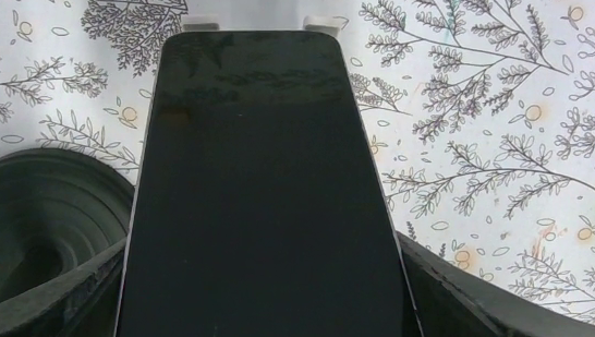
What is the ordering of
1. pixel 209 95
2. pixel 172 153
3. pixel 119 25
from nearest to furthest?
pixel 172 153 < pixel 209 95 < pixel 119 25

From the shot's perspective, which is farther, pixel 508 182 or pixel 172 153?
pixel 508 182

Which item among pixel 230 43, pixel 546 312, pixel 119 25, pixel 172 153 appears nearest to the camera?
pixel 546 312

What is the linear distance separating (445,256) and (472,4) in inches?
5.74

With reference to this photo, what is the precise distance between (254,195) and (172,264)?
29 mm

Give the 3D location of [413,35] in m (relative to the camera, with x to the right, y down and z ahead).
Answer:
(0.060, -0.070, 0.253)

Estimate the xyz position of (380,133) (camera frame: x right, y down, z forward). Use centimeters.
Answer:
(4.6, -1.9, 26.7)

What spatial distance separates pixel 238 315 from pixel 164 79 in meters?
0.09

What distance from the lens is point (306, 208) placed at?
126mm

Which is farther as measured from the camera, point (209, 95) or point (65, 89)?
point (65, 89)

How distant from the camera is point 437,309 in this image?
100mm

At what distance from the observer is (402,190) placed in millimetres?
278

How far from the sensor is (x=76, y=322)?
3.40 inches

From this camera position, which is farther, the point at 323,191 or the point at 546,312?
the point at 323,191

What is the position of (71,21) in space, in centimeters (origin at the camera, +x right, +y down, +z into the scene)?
(-11.3, -7.3, 22.9)

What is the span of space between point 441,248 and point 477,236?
0.02m

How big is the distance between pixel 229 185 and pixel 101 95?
0.480 ft

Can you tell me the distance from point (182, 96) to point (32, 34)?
12.7 cm

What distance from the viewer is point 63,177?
237mm

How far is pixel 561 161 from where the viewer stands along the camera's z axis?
28.6 centimetres

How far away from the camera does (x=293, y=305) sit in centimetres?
10.7

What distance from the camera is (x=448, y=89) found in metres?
0.26

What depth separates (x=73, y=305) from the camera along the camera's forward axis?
0.284 ft
